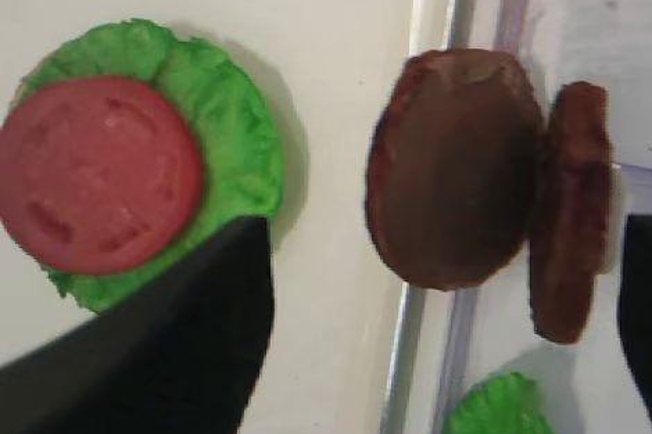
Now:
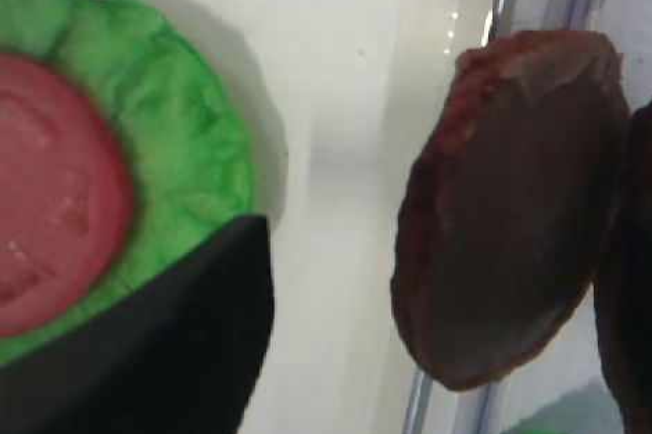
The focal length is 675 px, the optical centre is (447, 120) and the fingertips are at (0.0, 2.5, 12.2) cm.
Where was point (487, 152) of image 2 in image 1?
[420, 116]
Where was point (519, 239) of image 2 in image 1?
[451, 184]
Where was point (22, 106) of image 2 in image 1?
[134, 112]
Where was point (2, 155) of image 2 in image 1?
[118, 146]
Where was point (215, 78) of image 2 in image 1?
[260, 95]
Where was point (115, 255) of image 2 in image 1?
[190, 216]
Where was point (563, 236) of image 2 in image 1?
[490, 195]
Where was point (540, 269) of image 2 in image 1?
[476, 216]
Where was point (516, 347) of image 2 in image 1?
[461, 271]
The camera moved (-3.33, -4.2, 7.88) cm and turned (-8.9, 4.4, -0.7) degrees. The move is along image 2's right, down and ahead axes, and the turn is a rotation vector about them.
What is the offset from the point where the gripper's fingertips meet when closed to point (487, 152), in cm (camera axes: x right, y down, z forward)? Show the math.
Same point in image 1: (420, 116)
Lens distortion: small
With the camera's turn undone = (420, 116) rotated by (8.9, -4.4, 0.7) degrees = (368, 9)
Parallax in y = 9 - 152 = -143 px
Pixels from centre = 9 - 120 = -111 px
Depth = (focal length * move down - pixels from centre * move ahead) / parallax = (675 * (-4.2) - (-111) * 7.88) / (-143) = (-2835 - (-874.68)) / (-143) = -1960.32 / (-143) = 13.7 cm
Right of the camera = (x - centre x) * depth / focal length = (487 - 447) * 13.7 / 675 = 0.8 cm
Down from the camera = (y - centre y) * depth / focal length = (152 - 120) * 13.7 / 675 = 0.6 cm
Offset = (right, down, depth) - fingertips = (0.8, 0.6, 13.7) - (0.0, 2.5, 12.2) = (0.8, -1.9, 1.5) cm
Between the fingers? no
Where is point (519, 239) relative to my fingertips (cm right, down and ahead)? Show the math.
Same point in image 1: (451, 184)
Lens distortion: small
With the camera's turn undone = (451, 184) rotated by (8.9, -4.4, 0.7) degrees = (399, 79)
Parallax in y = 79 - 239 = -160 px
Pixels from centre = 79 - 120 = -41 px
Depth = (focal length * move down - pixels from centre * move ahead) / parallax = (675 * (-4.2) - (-41) * 7.88) / (-160) = (-2835 - (-323.08)) / (-160) = -2511.92 / (-160) = 15.7 cm
Right of the camera = (x - centre x) * depth / focal length = (519 - 447) * 15.7 / 675 = 1.7 cm
Down from the camera = (y - centre y) * depth / focal length = (239 - 120) * 15.7 / 675 = 2.8 cm
Offset = (right, down, depth) - fingertips = (1.7, 2.8, 15.7) - (0.0, 2.5, 12.2) = (1.7, 0.3, 3.5) cm
Between the fingers? no
